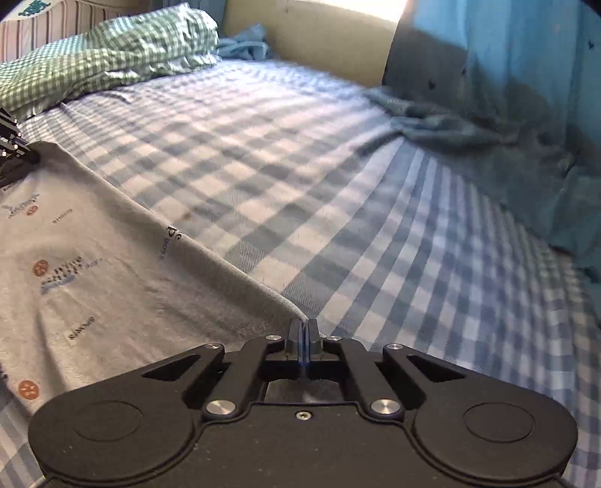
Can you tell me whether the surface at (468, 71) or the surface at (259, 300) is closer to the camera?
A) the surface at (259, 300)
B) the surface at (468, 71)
A) the surface at (259, 300)
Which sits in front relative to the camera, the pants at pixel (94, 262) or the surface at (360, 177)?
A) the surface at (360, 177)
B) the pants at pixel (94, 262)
B) the pants at pixel (94, 262)
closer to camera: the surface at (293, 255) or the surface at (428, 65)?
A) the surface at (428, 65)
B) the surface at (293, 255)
B) the surface at (293, 255)
